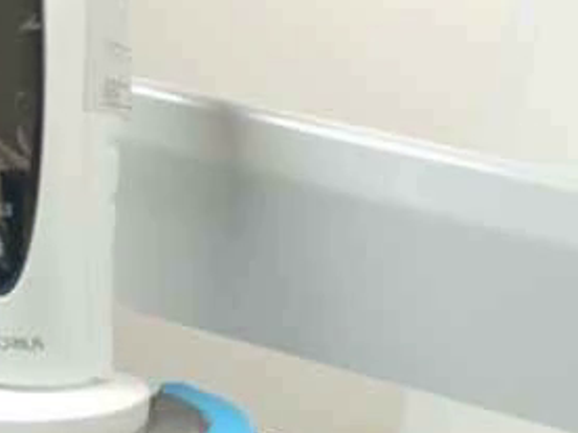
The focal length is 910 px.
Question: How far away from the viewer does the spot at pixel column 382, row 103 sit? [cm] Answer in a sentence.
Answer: The spot at pixel column 382, row 103 sits 101.2 centimeters from the camera.

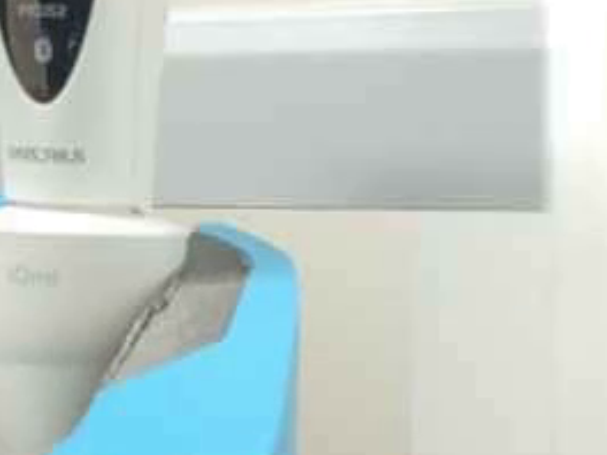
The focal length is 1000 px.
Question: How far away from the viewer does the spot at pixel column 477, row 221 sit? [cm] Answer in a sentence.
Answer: The spot at pixel column 477, row 221 sits 44.5 centimeters from the camera.

